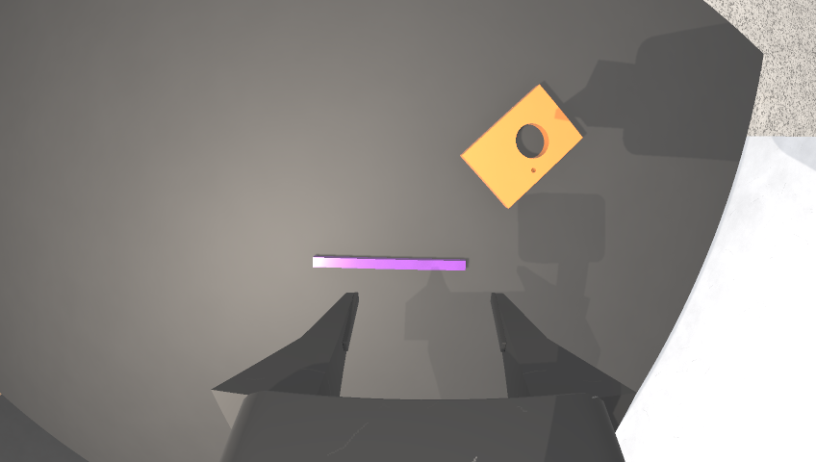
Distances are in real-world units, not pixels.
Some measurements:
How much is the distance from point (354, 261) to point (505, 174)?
Roughly 15.7 cm.
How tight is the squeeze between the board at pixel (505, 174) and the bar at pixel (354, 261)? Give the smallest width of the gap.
Roughly 6.2 cm.
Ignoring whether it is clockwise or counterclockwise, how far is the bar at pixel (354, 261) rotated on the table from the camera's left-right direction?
Roughly 2°.
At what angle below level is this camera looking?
Roughly 80°.
